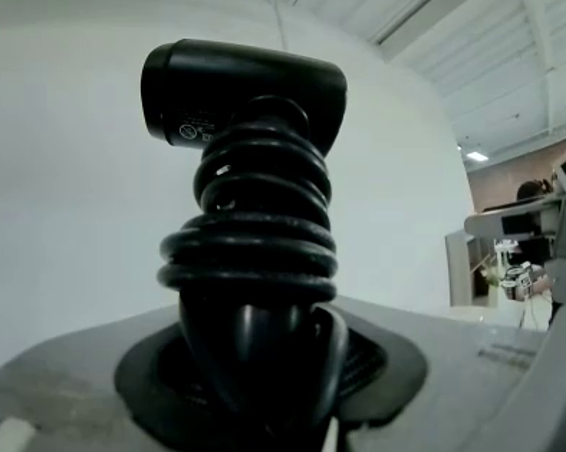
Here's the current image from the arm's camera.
point x=355, y=71 vs the dryer at x=243, y=98 farther ... Point x=355, y=71
camera-to-point x=381, y=122 distance ... 1.158 metres
true distance point x=355, y=71 to the dryer at x=243, y=98 ... 1.451 metres
point x=276, y=35 farther than point x=154, y=220 by ... 0.285 metres
